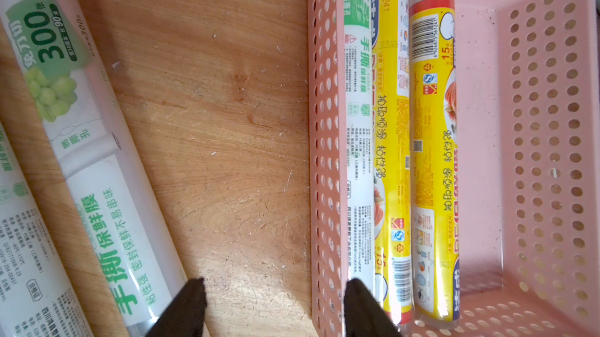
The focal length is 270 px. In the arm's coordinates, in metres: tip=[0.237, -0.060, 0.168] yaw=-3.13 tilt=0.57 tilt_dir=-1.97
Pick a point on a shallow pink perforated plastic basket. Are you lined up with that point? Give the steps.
Shallow pink perforated plastic basket: pixel (533, 242)
Spot straight below the gripper: (227, 206)
Gap right in the image ≈ 0.319 m
Gap up in the image ≈ -0.044 m
Image right, in the arm's axes = (cos(yaw), sin(yaw)) = (cos(-3.13), sin(-3.13)) = (-1.000, -0.012)
Image up, in the arm's axes = (-sin(yaw), cos(yaw)) = (0.012, -1.000)
Move = gap right * image right + gap up * image up = 0.319 * (-1.000, -0.012) + (-0.044) * (0.012, -1.000) = (-0.320, 0.040) m
New position = tip + move = (0.237, -0.060) + (-0.320, 0.040) = (-0.083, -0.020) m
Length of the move = sqrt((-0.320)^2 + 0.040^2) = 0.322 m
Lined up (within 0.02 m)? 0.322 >= 0.02, so no
